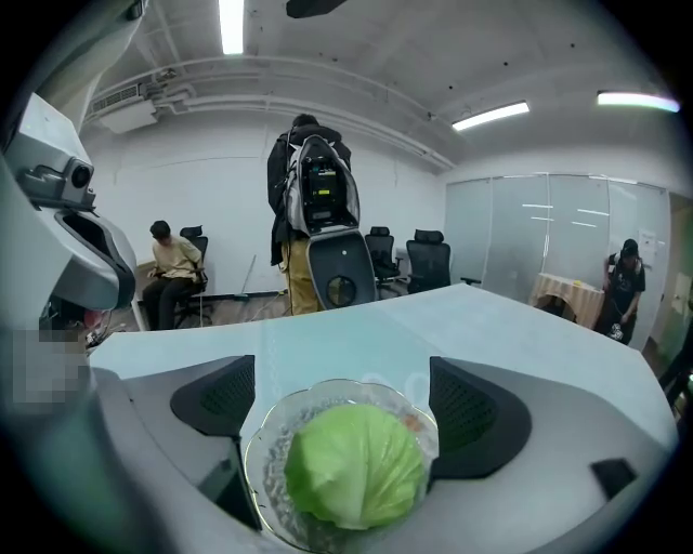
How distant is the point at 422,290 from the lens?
1.54m

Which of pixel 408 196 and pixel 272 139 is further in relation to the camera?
pixel 408 196

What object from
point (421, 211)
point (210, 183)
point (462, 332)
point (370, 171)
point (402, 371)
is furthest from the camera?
point (421, 211)

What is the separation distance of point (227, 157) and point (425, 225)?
373.0 cm

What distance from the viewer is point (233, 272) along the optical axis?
2112 mm

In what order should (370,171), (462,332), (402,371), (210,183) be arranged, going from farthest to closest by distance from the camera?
(370,171) > (210,183) > (462,332) > (402,371)

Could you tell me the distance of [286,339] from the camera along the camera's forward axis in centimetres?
27.4

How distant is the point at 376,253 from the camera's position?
2.69 meters

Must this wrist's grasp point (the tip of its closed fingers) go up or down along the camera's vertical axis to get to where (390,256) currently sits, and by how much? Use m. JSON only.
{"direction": "up", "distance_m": 0.423}

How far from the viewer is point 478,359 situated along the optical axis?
215 mm

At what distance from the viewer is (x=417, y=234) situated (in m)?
1.72

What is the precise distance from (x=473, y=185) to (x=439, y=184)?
32.32 inches

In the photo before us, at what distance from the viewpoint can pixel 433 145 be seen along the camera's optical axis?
262.7cm

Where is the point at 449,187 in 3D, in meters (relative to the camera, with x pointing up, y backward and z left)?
(2.067, -3.058, -2.327)

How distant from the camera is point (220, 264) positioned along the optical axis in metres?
2.01

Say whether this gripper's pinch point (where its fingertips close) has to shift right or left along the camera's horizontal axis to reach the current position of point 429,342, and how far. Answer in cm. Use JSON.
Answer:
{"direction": "right", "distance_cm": 15.9}

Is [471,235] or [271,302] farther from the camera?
[471,235]

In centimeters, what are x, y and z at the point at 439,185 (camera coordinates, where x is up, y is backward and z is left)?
(216.5, -318.9, -213.0)

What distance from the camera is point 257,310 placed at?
194.1 cm

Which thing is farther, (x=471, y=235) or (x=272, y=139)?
(x=471, y=235)

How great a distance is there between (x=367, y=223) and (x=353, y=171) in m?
0.93

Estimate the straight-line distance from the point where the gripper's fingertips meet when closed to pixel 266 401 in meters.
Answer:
0.13

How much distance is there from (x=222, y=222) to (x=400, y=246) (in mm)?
3034

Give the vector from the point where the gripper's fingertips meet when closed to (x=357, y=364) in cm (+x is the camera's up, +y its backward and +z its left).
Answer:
(-7.3, -12.0, -2.3)

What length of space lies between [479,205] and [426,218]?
112.8 centimetres

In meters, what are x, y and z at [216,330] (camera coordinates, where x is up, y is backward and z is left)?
(-0.103, -0.266, 0.260)

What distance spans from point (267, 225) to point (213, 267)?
1.01m
